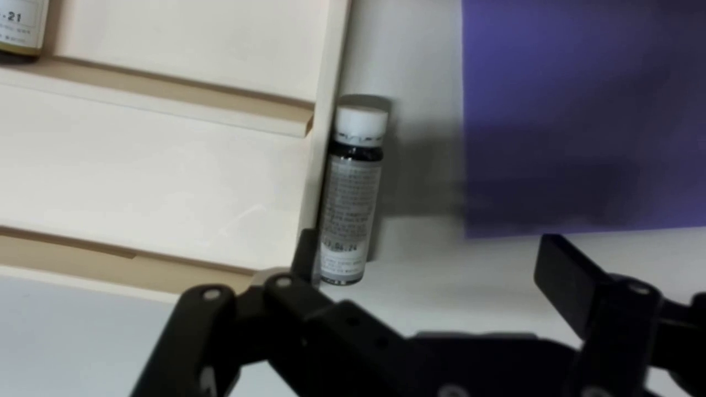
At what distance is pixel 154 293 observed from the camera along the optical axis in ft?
0.606

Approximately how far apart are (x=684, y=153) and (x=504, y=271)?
0.304ft

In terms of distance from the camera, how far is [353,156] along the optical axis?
0.539ft

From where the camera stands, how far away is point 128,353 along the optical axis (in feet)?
0.735

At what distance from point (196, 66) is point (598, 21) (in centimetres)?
16.6

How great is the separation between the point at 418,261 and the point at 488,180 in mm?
52

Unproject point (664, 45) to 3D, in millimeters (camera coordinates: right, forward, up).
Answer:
(125, 164, 63)

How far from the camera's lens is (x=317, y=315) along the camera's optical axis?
9.4cm

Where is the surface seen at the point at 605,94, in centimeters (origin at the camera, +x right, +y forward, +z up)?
(10.6, 17.1, 4.5)

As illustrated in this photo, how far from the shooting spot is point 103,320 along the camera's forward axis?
21.7cm

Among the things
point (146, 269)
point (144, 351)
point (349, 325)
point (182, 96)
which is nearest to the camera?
point (349, 325)

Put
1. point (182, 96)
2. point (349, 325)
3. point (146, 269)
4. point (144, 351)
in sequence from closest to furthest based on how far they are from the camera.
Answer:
point (349, 325) → point (182, 96) → point (146, 269) → point (144, 351)

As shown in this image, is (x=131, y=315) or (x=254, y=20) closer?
(x=254, y=20)

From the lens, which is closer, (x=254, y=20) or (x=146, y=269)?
(x=254, y=20)

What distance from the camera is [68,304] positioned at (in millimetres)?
215

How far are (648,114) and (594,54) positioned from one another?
0.036 m

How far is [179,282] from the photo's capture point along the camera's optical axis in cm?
19.3

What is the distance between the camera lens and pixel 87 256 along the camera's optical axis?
0.646ft

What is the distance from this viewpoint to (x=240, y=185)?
7.45 inches

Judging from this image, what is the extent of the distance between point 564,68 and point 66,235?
0.800 feet

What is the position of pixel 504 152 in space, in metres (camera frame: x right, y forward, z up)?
(0.066, 0.180, 0.021)

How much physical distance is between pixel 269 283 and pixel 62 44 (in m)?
0.148

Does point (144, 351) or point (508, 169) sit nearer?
point (508, 169)
